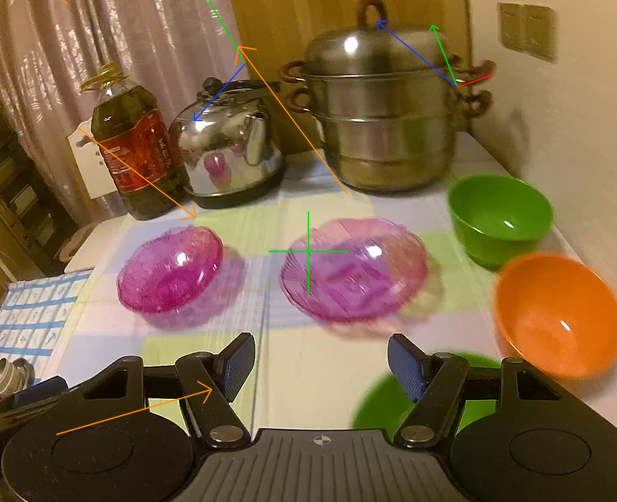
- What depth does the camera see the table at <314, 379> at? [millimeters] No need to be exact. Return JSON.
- {"value_mm": 335}
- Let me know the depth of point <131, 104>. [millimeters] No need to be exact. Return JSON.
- {"value_mm": 540}
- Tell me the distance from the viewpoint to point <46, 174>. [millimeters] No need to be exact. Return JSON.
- {"value_mm": 1712}
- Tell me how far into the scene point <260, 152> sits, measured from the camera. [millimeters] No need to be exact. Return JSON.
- {"value_mm": 576}
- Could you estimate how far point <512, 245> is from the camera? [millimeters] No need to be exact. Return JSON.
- {"value_mm": 329}
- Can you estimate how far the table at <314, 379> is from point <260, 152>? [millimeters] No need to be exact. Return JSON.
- {"value_mm": 413}
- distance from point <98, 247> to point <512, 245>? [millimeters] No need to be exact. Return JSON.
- {"value_mm": 1596}
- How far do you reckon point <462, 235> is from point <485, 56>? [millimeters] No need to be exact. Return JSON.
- {"value_mm": 479}
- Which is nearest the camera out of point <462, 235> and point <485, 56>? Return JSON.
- {"value": "point <462, 235>"}
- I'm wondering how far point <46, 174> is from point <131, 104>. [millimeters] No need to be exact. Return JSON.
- {"value_mm": 1939}
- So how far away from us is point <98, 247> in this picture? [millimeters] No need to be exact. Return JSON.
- {"value_mm": 1320}
